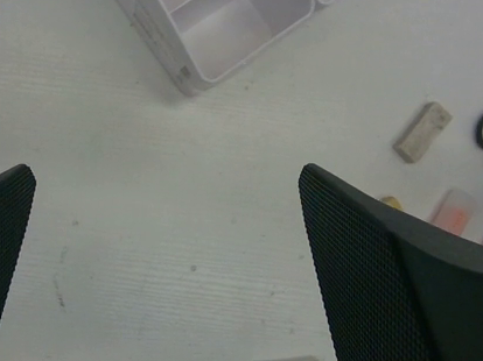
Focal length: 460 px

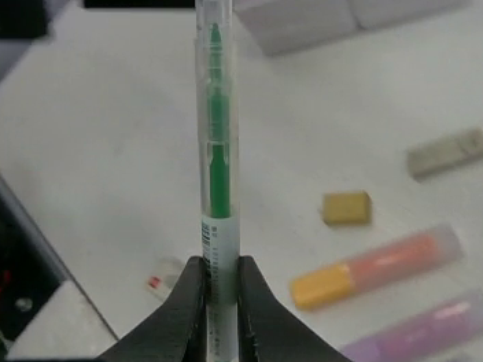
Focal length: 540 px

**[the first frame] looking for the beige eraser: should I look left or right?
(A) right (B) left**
A

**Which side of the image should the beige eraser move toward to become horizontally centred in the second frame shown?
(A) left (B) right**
A

